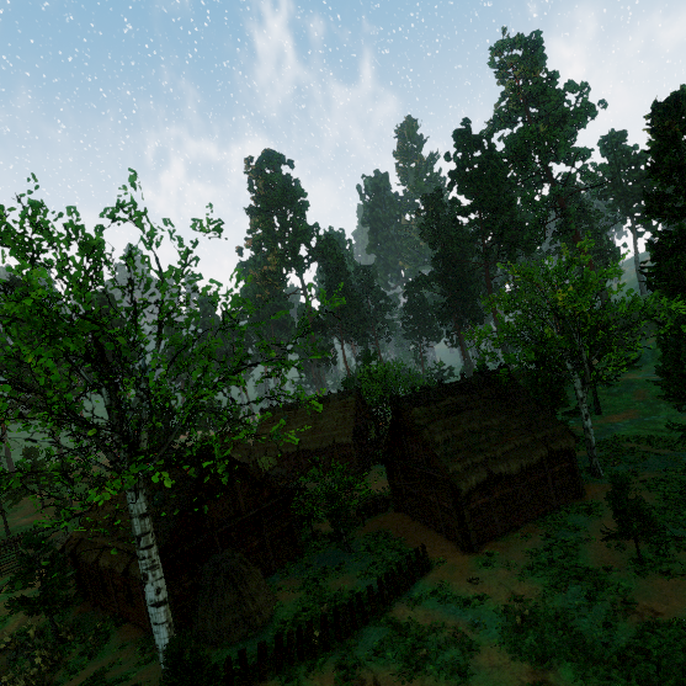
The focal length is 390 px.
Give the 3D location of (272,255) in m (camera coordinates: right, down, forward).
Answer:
(-12.48, -15.62, 72.82)

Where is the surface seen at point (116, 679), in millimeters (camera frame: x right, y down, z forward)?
(-8746, 13061, 15106)

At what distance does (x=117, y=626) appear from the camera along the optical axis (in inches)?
803

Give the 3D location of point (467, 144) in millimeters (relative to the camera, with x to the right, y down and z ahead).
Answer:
(20294, -31897, 64410)

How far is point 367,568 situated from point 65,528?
35.8m

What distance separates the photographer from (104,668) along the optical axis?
55.5ft

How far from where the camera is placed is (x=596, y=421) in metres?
36.7

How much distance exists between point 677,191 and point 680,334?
14.2 metres

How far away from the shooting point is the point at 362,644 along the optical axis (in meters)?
14.3

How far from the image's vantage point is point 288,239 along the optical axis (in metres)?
76.5

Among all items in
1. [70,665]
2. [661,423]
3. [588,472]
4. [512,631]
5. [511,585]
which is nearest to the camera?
[512,631]

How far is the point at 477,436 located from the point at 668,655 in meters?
11.5

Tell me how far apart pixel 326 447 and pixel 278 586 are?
20442mm

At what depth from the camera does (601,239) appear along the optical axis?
65684mm

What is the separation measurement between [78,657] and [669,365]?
113ft

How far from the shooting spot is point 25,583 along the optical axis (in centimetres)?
2117

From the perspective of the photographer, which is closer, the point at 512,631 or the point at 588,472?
the point at 512,631

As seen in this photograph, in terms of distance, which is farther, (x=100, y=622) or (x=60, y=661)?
(x=100, y=622)

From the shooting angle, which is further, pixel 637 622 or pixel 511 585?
pixel 511 585

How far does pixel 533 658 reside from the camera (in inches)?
455

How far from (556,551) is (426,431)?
7.97 metres

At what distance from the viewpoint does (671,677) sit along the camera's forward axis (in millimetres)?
9498

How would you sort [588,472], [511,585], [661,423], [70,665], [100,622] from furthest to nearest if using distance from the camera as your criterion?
[661,423], [588,472], [100,622], [70,665], [511,585]
